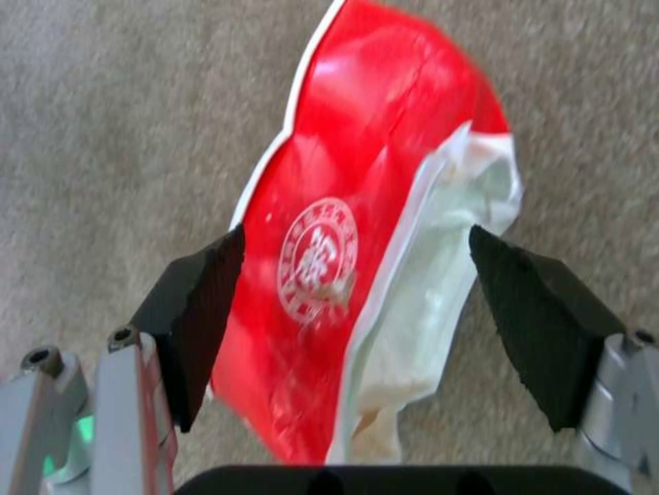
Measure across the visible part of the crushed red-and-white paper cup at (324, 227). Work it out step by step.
Real size ≈ 10.5 cm
Edge pixels: (243, 192), (468, 291)
Apparent size = √((468 - 243)² + (291 - 192)²) = 246 px
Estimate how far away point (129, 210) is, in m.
0.215
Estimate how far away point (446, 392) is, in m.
0.141
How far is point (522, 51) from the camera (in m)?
0.143
